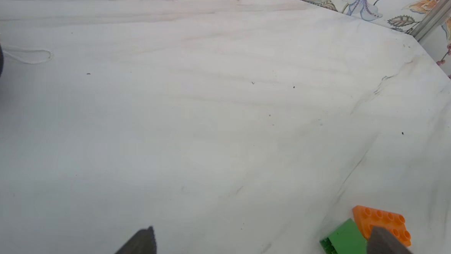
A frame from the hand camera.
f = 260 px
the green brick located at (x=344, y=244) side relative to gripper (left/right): right
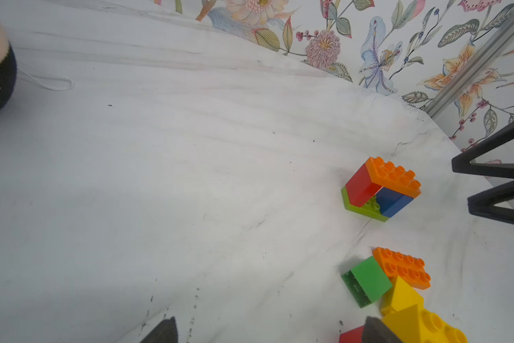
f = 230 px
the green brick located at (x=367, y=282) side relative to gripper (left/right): right
